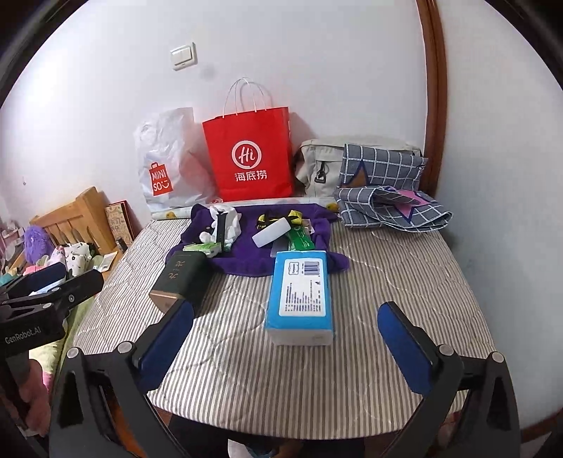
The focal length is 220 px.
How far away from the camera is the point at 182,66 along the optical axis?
47.9 cm

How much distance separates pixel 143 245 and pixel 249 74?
1.999 feet

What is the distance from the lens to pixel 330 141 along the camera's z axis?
54.4cm

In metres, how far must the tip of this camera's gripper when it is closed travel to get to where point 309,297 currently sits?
0.186

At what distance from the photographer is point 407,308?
1.079 feet

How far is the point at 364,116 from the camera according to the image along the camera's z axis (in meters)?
0.578

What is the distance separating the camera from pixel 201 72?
0.502m

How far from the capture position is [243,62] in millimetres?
490

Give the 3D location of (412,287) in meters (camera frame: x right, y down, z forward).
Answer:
(0.245, 0.093, 0.364)

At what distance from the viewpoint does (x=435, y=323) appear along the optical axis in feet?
0.961

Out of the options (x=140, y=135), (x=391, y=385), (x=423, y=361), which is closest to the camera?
(x=423, y=361)

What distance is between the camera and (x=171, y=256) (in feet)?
1.451

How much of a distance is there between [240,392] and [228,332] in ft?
0.353

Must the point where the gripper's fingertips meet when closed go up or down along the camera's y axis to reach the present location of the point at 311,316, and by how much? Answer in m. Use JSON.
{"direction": "down", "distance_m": 0.068}

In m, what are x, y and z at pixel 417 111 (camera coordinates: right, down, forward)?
(0.441, -0.427, 0.535)

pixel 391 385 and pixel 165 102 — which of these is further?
pixel 165 102

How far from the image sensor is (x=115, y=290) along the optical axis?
16.24 inches

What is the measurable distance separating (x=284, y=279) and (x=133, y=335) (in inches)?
12.81

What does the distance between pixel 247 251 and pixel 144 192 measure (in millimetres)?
452

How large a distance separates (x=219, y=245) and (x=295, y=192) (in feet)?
1.037

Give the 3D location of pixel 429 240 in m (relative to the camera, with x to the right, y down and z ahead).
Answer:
(0.363, 0.002, 0.462)

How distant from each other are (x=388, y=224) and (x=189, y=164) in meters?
0.559

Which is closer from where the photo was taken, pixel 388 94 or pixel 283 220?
pixel 283 220

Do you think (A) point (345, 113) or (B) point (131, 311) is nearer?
(B) point (131, 311)

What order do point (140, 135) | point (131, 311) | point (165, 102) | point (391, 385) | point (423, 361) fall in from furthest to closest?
1. point (165, 102)
2. point (140, 135)
3. point (131, 311)
4. point (391, 385)
5. point (423, 361)

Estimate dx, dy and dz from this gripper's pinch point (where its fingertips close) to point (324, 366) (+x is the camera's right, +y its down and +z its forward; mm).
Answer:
(55, 149, 146)

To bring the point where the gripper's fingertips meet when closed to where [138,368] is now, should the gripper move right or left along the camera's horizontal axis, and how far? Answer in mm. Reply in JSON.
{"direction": "left", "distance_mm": 57}
